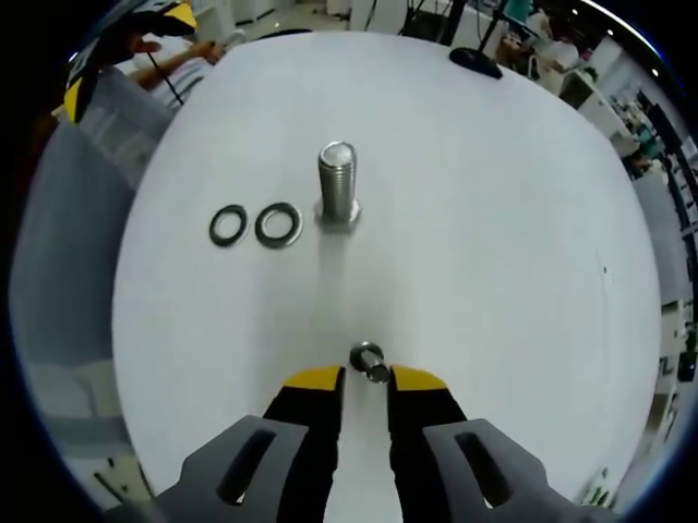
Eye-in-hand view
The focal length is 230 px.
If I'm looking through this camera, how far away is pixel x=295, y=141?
17.7cm from the camera.
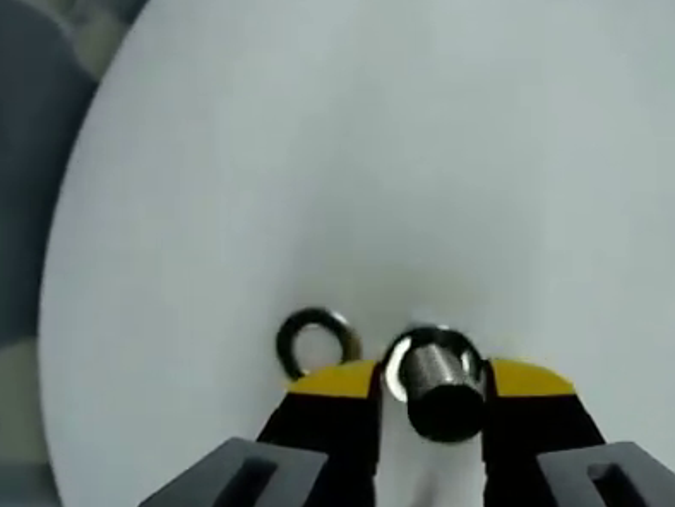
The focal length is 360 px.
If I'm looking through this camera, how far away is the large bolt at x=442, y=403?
7.7cm from the camera.
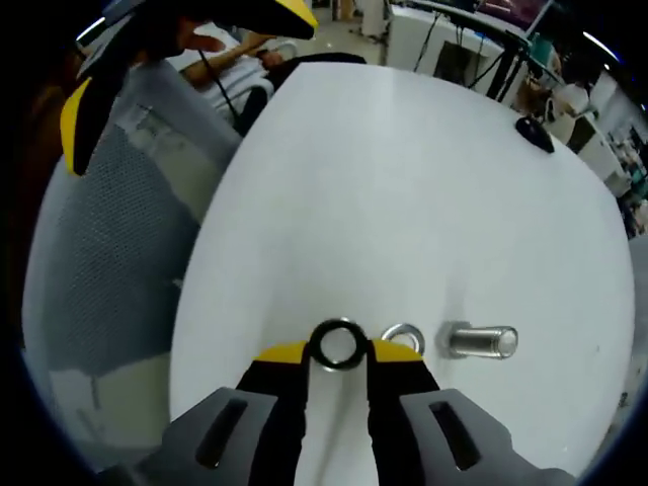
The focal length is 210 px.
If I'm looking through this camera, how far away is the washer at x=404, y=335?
14.2cm from the camera.
